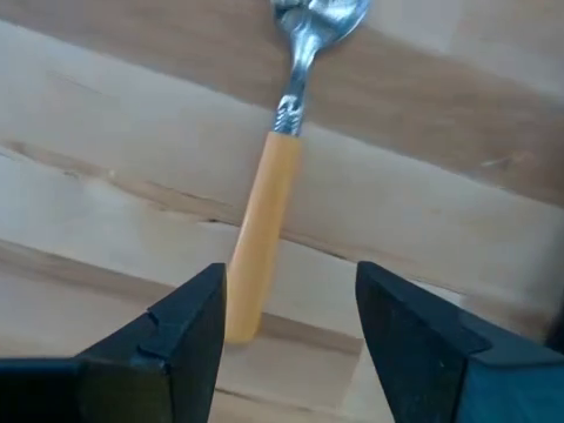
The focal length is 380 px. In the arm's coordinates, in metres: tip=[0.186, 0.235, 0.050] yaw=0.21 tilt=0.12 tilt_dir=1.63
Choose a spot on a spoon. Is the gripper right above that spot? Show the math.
Spoon: pixel (262, 223)
Going straight down, the gripper lands at: (281, 219)
Error right in the picture ~ -0.009 m
Error up in the picture ~ -0.002 m
Picture right, in the arm's axes = (cos(yaw), sin(yaw)) = (cos(0.21), sin(0.21)) = (0.978, 0.208)
Picture up, in the arm's axes = (-sin(yaw), cos(yaw)) = (-0.208, 0.978)
Move = error right * picture right + error up * picture up = -0.009 * (0.978, 0.208) + (-0.002) * (-0.208, 0.978) = (-0.008, -0.004) m
Goal = tip + move = (0.186, 0.235) + (-0.008, -0.004) = (0.178, 0.231) m
Length of the move = sqrt((-0.008)**2 + (-0.004)**2) = 0.009 m
Lined up (within 0.02 m)? 0.009 < 0.02, so yes
